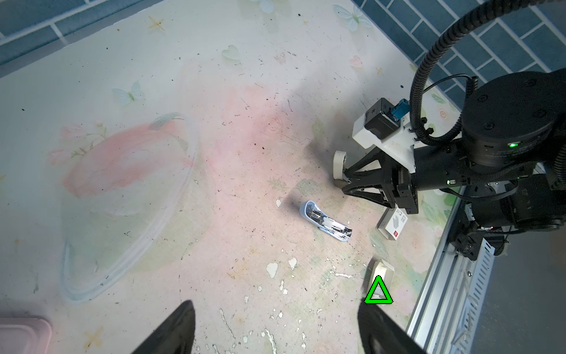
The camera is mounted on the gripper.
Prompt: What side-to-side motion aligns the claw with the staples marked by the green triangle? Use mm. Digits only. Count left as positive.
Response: -182

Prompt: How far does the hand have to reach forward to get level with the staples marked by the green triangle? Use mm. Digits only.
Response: 175

